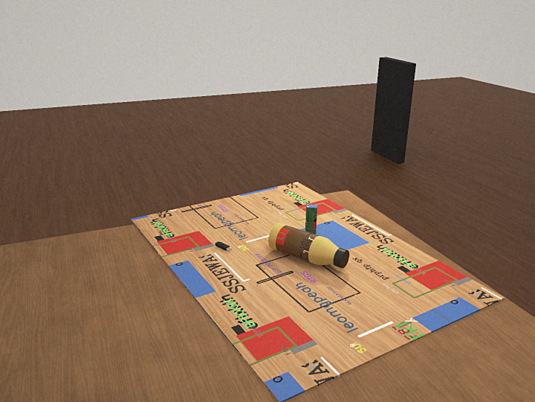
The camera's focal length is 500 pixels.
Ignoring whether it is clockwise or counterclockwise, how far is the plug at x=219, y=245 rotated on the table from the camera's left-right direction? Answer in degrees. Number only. 41
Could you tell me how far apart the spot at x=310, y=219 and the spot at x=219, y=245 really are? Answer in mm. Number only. 168
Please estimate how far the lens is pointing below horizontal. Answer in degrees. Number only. 23
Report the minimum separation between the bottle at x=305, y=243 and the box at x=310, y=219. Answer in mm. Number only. 41
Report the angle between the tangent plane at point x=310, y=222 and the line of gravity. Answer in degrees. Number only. 0
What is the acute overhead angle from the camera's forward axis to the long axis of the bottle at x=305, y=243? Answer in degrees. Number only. 54
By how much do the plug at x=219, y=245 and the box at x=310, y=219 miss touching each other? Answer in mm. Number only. 139
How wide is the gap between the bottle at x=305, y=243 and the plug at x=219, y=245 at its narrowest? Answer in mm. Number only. 65
